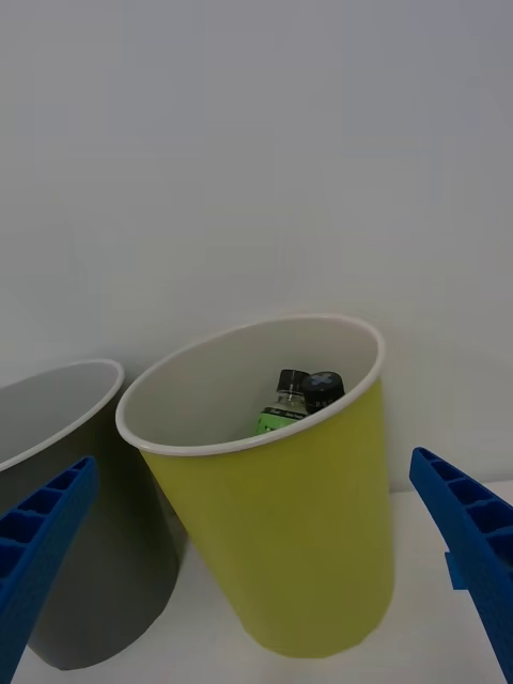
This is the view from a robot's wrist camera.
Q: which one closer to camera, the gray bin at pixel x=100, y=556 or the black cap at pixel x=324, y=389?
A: the black cap
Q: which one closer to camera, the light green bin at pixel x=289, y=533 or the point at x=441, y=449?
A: the light green bin at pixel x=289, y=533
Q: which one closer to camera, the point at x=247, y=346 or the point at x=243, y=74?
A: the point at x=243, y=74
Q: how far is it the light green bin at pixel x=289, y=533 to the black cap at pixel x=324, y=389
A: ~3.9 inches
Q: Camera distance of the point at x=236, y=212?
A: ~14.8 inches
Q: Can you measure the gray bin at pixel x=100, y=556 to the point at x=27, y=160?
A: ~14.2 inches
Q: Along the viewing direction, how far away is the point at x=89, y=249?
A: ~16.1 inches
